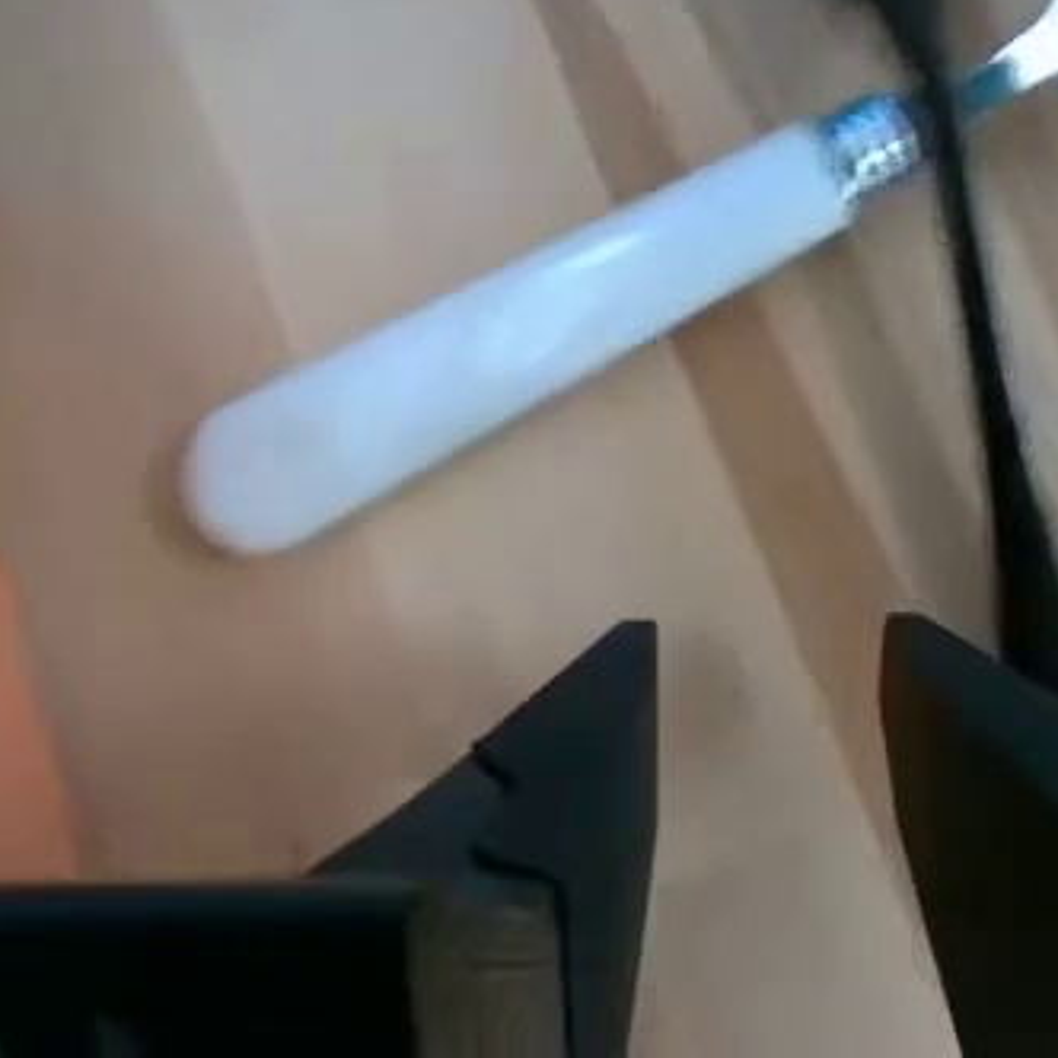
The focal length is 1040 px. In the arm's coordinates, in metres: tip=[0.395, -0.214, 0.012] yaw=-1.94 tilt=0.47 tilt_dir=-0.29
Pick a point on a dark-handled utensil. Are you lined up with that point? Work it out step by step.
Dark-handled utensil: at (1014, 492)
Going straight down, the gripper lands at: (768, 654)
Offset right in the picture ~ 0.030 m
Offset up in the picture ~ 0.019 m
Picture right, in the arm's axes = (cos(yaw), sin(yaw)) = (cos(-1.94), sin(-1.94)) = (-0.361, -0.933)
Picture up, in the arm's axes = (-sin(yaw), cos(yaw)) = (0.933, -0.361)
Move = offset right * picture right + offset up * picture up = 0.030 * (-0.361, -0.933) + 0.019 * (0.933, -0.361) = (0.007, -0.035) m
Target = tip + move = (0.395, -0.214) + (0.007, -0.035) = (0.402, -0.249) m
Distance to move = sqrt(0.007**2 + (-0.035)**2) = 0.036 m
Lined up (within 0.02 m)? 0.036 >= 0.02, so no
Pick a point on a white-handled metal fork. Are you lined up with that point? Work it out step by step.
White-handled metal fork: at (597, 294)
Going straight down, the gripper lands at: (768, 654)
Offset right in the picture ~ -0.019 m
Offset up in the picture ~ 0.042 m
Picture right, in the arm's axes = (cos(yaw), sin(yaw)) = (cos(-1.94), sin(-1.94)) = (-0.361, -0.933)
Picture up, in the arm's axes = (-sin(yaw), cos(yaw)) = (0.933, -0.361)
Move = offset right * picture right + offset up * picture up = -0.019 * (-0.361, -0.933) + 0.042 * (0.933, -0.361) = (0.046, 0.003) m
Target = tip + move = (0.395, -0.214) + (0.046, 0.003) = (0.441, -0.211) m
Distance to move = sqrt(0.046**2 + 0.003**2) = 0.046 m
Lined up (within 0.02 m)? 0.046 >= 0.02, so no
